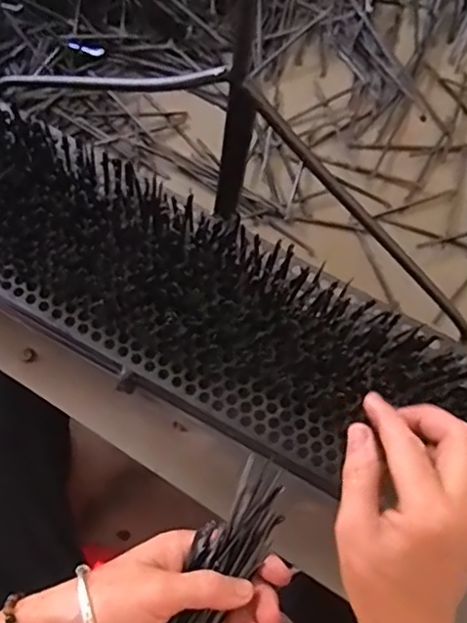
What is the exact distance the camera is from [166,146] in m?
0.60

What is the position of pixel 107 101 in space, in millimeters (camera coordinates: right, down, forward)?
(-125, -201, 609)

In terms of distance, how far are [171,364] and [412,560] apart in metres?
0.23

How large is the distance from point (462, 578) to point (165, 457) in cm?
27.1

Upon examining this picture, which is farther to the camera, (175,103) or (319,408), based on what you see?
(175,103)

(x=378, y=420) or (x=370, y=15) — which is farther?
(x=370, y=15)

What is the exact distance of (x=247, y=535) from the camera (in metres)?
0.36

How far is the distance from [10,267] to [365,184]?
1.093 ft

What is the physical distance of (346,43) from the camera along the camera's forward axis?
64.0 cm

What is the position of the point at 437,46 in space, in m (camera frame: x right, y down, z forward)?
(0.200, -0.258, 0.652)

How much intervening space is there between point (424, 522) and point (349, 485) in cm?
5.0

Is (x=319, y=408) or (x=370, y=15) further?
(x=370, y=15)

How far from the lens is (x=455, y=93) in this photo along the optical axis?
63.5cm

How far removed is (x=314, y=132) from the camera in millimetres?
609

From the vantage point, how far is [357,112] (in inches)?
24.37

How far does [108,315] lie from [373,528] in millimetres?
248

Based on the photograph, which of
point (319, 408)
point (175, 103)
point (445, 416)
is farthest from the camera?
point (175, 103)

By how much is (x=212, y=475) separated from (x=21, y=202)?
0.880 feet

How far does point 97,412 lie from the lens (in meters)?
0.52

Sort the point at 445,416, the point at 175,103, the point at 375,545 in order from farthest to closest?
the point at 175,103 → the point at 445,416 → the point at 375,545

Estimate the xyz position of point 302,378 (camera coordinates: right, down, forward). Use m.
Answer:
(0.050, 0.052, 0.442)

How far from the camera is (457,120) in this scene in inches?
24.40

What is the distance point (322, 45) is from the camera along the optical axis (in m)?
0.65
